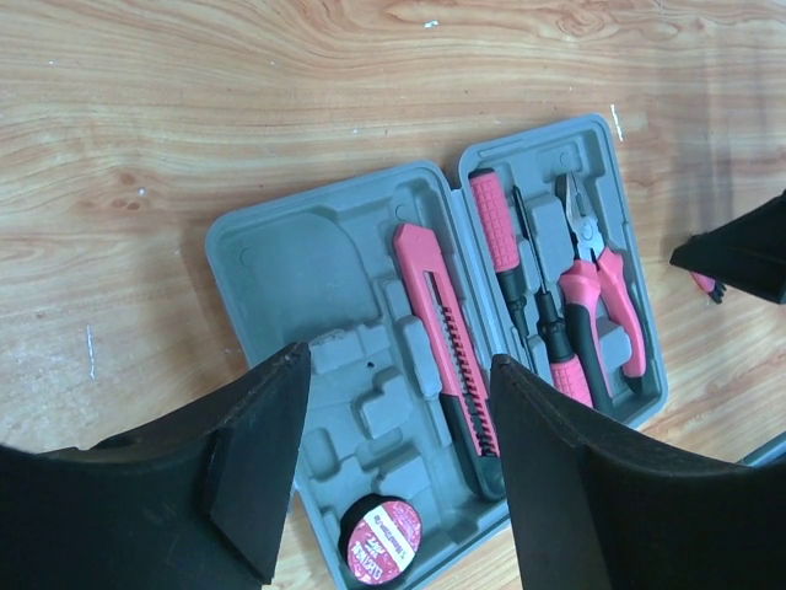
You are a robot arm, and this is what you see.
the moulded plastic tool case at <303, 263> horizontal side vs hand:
left
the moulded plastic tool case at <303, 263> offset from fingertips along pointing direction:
7.7 centimetres
